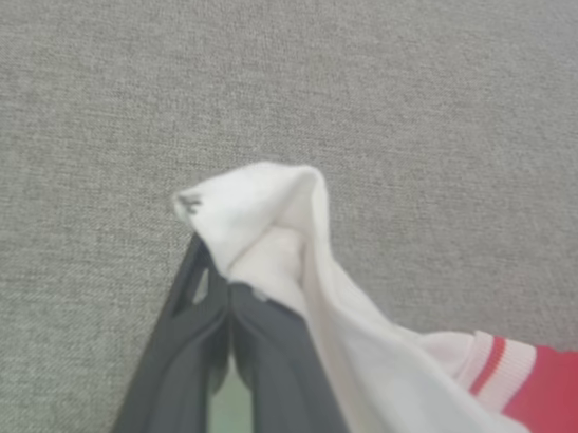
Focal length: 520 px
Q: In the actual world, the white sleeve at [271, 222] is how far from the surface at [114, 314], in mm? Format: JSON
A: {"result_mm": 69}
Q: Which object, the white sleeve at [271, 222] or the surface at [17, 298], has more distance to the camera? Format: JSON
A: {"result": "surface at [17, 298]"}
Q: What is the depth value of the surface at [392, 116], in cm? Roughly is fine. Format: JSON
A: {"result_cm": 21}
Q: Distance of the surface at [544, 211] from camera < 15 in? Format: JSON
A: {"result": true}
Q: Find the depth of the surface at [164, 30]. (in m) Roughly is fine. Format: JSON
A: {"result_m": 0.21}
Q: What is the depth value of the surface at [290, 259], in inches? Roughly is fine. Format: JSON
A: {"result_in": 4}
